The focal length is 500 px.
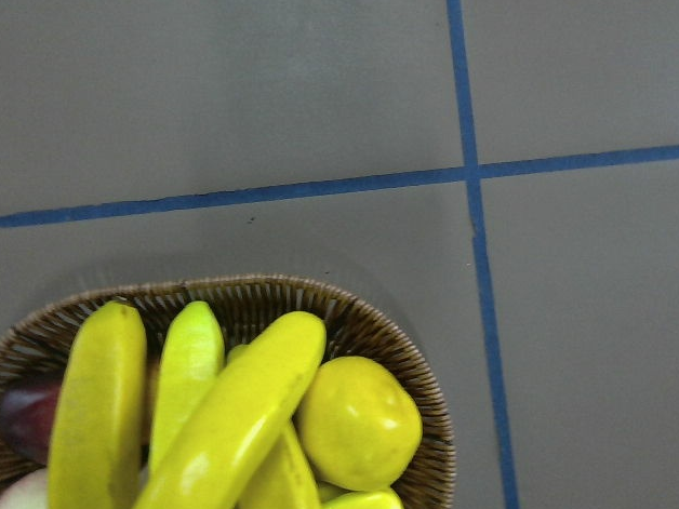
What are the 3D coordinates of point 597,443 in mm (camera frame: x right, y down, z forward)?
(181, 133, 351)

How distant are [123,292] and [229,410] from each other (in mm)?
116

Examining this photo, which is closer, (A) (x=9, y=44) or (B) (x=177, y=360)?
(B) (x=177, y=360)

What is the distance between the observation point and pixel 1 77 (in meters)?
0.35

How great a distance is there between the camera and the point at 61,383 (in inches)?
11.65

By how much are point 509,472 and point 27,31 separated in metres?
0.46

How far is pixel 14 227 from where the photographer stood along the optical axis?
352mm

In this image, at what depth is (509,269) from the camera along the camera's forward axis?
1.159 feet

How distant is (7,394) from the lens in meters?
0.30

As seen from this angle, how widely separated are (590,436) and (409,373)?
14.7 centimetres

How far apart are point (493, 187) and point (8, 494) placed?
0.36 m

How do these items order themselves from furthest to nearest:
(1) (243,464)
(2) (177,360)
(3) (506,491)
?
(3) (506,491), (2) (177,360), (1) (243,464)

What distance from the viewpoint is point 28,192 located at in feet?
1.16

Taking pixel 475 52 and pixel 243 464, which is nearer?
pixel 243 464

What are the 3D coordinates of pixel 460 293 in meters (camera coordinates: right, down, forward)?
(0.085, 0.027, 0.352)

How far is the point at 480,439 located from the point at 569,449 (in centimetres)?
6.3

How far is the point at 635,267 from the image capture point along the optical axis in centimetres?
35.4

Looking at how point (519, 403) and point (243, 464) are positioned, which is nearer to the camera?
point (243, 464)

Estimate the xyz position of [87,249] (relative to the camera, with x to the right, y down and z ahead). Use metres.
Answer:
(-0.178, -0.004, 0.352)

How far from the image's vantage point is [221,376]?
0.848 ft

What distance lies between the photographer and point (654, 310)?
35.3cm

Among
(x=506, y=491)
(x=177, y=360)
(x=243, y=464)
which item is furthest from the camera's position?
(x=506, y=491)

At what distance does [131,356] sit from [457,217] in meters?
0.23
